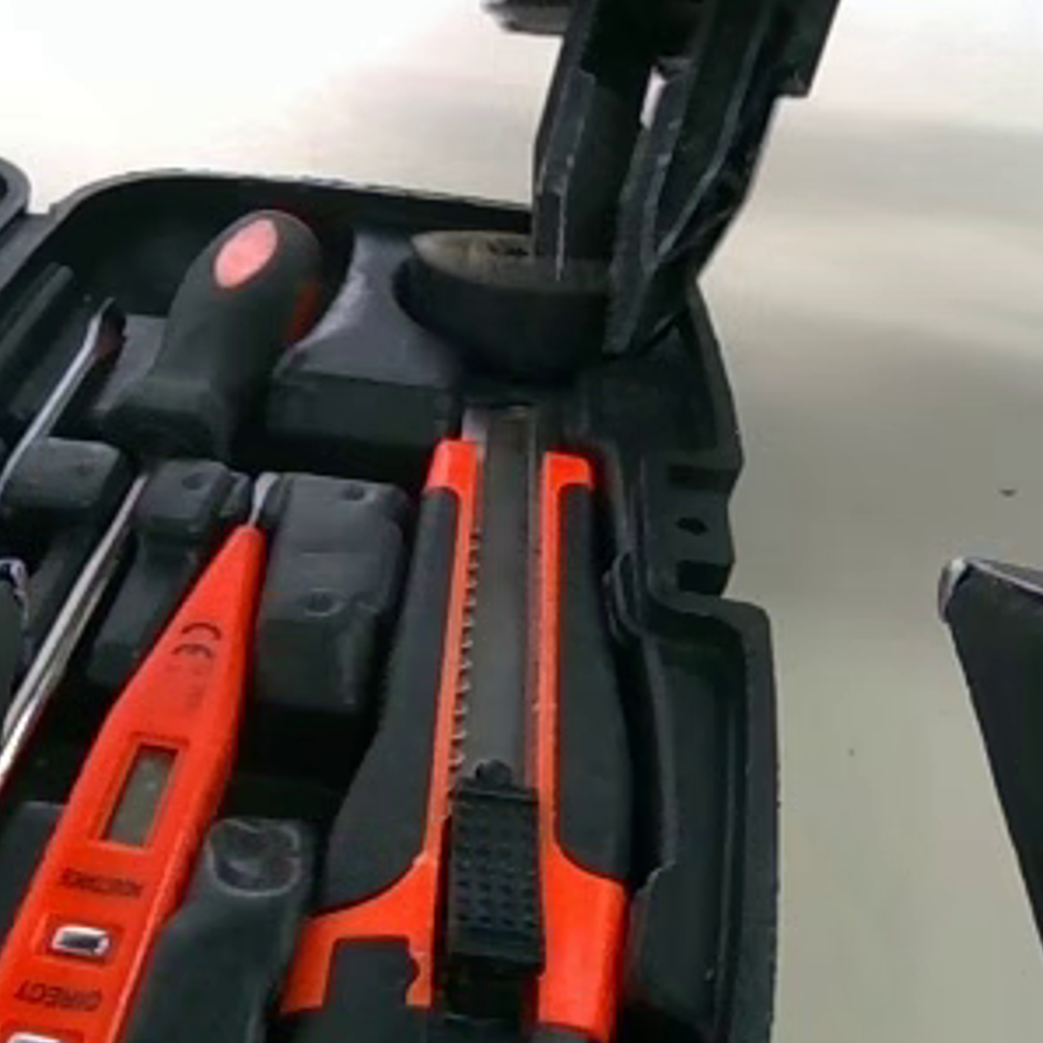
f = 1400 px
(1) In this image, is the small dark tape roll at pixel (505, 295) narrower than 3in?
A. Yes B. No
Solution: A
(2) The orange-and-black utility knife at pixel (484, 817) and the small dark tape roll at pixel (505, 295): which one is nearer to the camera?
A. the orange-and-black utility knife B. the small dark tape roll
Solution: A
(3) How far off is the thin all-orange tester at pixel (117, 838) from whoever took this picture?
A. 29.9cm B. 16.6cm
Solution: B
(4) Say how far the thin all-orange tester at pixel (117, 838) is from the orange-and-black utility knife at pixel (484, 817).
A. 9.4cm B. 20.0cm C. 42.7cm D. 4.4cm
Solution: D
